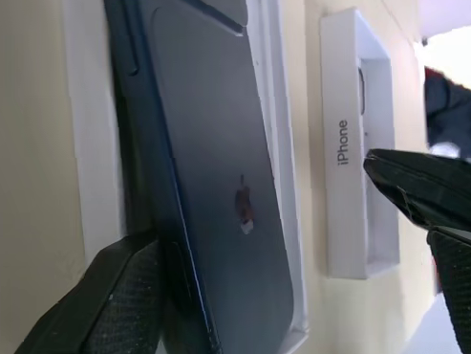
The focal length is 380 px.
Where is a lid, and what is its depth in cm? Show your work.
Position in the image: (350, 146)
Edge pixels: (354, 8), (364, 278)
Size in the image = √((364 - 354)² + (278 - 8)²) = 270 px
Real size ≈ 18.2 cm
Depth = focal length · real size / size in the image = 380 · 18.2 / 270 = 25.6 cm
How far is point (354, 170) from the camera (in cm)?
25.1
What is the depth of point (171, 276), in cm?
8.9
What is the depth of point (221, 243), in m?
0.092
